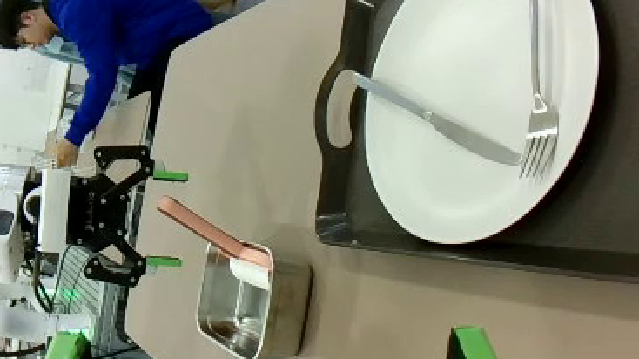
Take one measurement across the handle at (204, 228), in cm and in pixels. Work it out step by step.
Physical span ≈ 14.0 cm
Opposite edges: (159, 201), (269, 268)
Apparent span = √((269 − 159)² + (268 − 201)²) = 129 px
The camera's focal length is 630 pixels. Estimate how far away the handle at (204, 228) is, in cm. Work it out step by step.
Distance = focal length × physical span / apparent span = 630 × 14.0 / 129 = 68.4 cm
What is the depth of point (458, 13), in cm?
53.0
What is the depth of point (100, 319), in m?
2.139
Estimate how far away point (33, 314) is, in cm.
211.6
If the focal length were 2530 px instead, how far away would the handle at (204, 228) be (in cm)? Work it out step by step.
Distance = focal length × physical span / apparent span = 2530 × 14.0 / 129 = 274.6 cm
